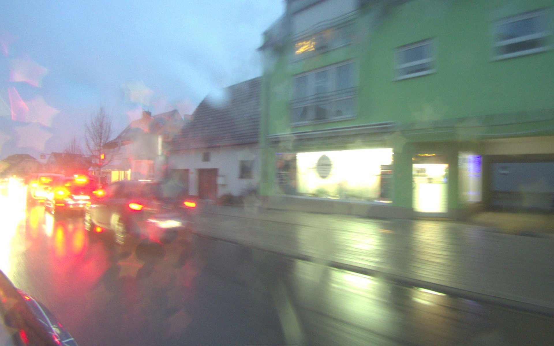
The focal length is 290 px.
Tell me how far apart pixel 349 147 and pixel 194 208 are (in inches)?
240

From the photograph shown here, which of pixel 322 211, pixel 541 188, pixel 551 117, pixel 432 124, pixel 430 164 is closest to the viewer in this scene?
pixel 551 117

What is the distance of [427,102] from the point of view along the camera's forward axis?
8.83 metres

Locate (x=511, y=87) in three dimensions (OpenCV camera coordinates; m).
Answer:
(6.21, -2.14, 7.49)

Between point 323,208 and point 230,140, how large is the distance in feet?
25.6

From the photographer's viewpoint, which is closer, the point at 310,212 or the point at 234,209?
the point at 310,212

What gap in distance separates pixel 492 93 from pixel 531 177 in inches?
800

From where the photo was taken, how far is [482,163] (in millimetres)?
12150

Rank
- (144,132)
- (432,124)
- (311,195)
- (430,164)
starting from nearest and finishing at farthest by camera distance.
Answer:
(432,124)
(430,164)
(311,195)
(144,132)

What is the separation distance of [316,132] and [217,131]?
31.2 ft

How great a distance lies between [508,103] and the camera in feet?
24.7

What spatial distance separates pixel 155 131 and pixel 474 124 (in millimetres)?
46074

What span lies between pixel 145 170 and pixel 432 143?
873 inches

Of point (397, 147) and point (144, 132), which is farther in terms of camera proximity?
point (144, 132)

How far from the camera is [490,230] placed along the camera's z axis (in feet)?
24.1

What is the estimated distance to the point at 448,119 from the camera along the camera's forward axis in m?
8.44

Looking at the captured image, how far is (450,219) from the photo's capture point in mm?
9065

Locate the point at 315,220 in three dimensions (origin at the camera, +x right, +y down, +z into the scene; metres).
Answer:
(1.72, 1.86, 11.50)

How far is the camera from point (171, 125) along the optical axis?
47.5 m

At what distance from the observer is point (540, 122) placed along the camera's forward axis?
7081mm

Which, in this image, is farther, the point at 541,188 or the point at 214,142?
the point at 541,188

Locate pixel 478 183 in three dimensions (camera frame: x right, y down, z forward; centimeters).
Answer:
(854, 46, 1193)

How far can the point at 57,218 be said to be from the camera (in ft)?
37.1
